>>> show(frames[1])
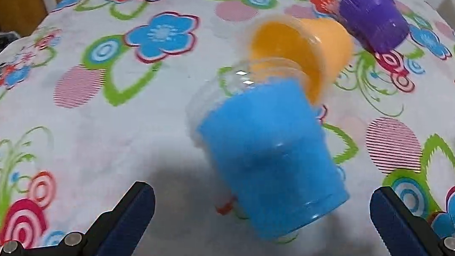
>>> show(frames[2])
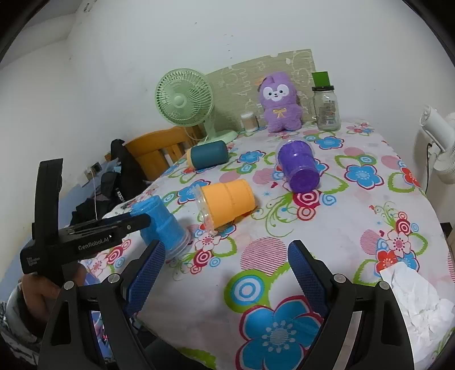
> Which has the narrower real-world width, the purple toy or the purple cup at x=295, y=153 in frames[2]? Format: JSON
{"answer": "purple cup"}
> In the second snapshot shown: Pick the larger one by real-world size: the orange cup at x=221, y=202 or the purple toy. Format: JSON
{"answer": "purple toy"}
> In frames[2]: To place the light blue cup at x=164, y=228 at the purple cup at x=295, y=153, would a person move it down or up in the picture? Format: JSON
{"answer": "up"}
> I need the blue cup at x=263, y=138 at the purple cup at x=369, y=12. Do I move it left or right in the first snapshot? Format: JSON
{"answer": "right"}
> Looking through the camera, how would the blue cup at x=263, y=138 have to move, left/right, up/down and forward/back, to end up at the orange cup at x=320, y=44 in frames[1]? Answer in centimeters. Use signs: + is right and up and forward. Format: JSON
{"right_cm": 4, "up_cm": 5, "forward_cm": 4}
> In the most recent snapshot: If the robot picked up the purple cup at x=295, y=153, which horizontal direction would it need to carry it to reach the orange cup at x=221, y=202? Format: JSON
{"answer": "left"}
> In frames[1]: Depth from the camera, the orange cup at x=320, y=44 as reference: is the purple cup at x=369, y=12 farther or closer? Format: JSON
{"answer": "farther"}
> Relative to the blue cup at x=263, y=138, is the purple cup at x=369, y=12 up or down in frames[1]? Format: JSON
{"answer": "up"}
